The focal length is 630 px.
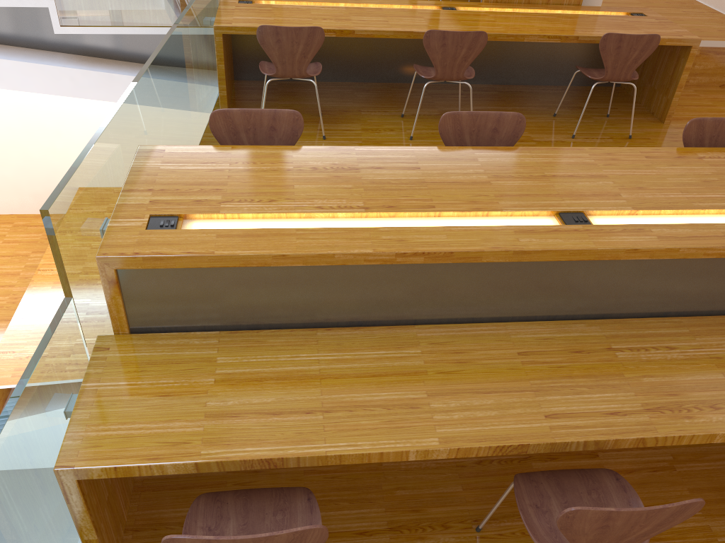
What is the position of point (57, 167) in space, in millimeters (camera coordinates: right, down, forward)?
(-4329, -1483, 8917)

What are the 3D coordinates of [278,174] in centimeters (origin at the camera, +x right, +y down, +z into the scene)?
(-31, -36, 235)

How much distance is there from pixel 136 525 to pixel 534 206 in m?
1.80

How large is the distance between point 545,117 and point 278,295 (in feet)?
10.3

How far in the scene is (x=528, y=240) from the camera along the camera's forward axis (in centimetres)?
209

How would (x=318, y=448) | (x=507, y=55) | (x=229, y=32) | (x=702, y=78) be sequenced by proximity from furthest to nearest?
(x=702, y=78) > (x=507, y=55) > (x=229, y=32) > (x=318, y=448)

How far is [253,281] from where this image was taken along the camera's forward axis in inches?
79.3

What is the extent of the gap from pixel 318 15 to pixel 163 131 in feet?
5.36

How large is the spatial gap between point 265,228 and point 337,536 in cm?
110

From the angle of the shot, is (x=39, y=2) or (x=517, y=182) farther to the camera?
(x=39, y=2)

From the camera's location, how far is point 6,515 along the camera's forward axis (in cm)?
158

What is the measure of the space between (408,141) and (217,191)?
208 centimetres

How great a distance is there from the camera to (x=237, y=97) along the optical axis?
446 centimetres

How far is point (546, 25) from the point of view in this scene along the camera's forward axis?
166 inches

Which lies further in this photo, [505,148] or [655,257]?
[505,148]

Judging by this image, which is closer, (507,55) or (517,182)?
(517,182)

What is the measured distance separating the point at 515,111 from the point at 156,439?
12.0ft

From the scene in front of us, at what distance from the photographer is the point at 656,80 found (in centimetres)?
461

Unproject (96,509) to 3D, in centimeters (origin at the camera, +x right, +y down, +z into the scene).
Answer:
(-78, 70, 185)

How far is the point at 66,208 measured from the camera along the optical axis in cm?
190

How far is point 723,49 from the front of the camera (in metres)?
5.05

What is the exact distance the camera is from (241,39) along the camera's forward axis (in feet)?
14.9

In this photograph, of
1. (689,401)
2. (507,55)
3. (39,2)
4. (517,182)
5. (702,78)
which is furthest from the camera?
(702,78)
